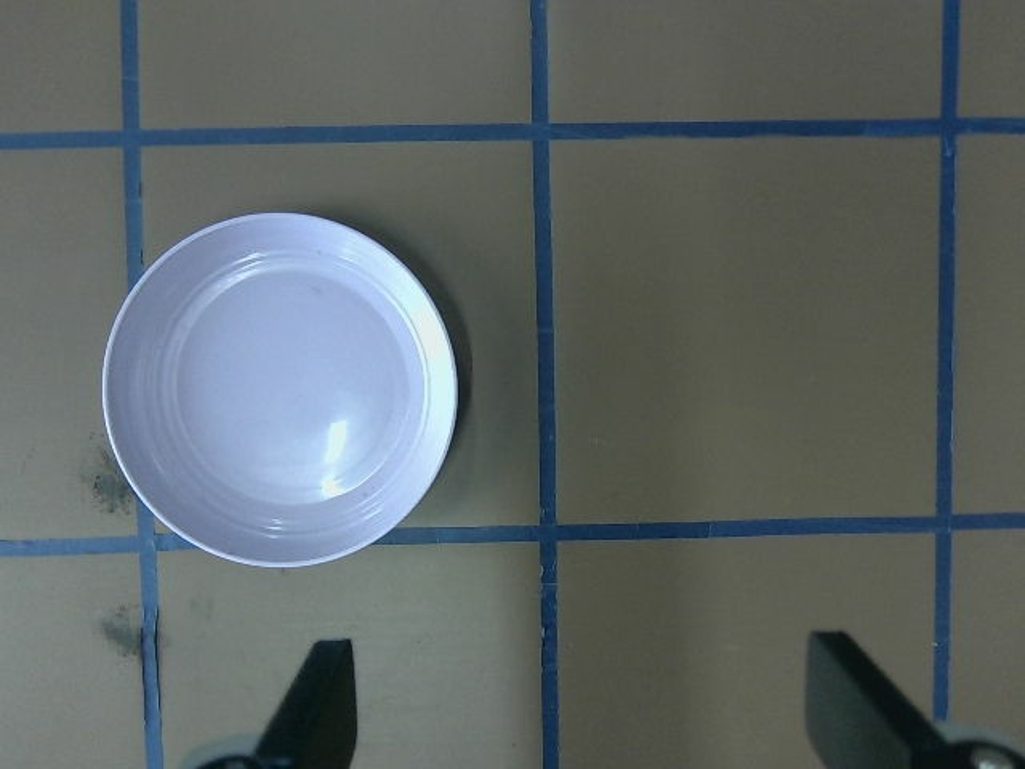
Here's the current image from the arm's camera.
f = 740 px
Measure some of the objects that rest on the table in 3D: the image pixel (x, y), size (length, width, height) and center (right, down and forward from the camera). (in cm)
1. white plate: [279, 390], [19.3, 19.1, 2.4], [-13.1, 0.3, 43.1] cm

